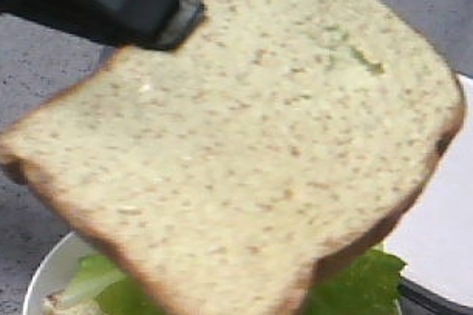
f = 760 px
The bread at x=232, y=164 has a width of 10 centimeters.
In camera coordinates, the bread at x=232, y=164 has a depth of 24 centimeters.
